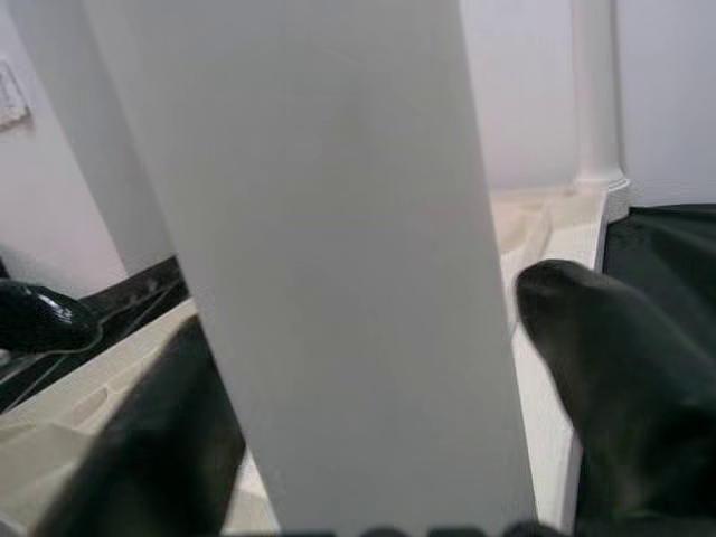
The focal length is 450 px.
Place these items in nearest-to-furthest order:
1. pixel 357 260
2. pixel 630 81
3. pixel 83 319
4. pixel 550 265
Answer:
pixel 357 260
pixel 550 265
pixel 83 319
pixel 630 81

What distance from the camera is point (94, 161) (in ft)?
2.764

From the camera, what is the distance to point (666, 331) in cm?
6.4

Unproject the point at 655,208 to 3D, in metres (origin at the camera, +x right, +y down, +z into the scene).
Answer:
(0.309, -0.057, 0.469)

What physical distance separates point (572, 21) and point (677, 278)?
0.862 feet

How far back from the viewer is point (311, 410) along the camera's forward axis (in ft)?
0.207

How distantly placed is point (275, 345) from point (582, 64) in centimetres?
48.9

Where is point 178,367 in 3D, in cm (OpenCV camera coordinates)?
(-2.5, 1.4, 6.3)

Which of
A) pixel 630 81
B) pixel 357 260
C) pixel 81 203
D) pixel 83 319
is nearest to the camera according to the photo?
pixel 357 260

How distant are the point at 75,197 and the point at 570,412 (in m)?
0.969

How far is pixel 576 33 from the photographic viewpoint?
0.439 meters

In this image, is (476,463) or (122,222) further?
(122,222)

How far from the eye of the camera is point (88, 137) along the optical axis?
2.729ft

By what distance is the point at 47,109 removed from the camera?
31.11 inches

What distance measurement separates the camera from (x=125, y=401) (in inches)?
2.40

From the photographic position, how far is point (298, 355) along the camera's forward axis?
0.200 feet

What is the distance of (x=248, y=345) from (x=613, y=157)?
0.498m

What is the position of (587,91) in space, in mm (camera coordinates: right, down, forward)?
(225, -169, 441)

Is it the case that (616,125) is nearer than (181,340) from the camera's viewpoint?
No

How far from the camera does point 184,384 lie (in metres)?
0.061

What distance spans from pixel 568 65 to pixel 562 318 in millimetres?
458

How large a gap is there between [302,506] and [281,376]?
0.021 meters

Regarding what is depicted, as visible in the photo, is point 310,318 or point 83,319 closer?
point 310,318
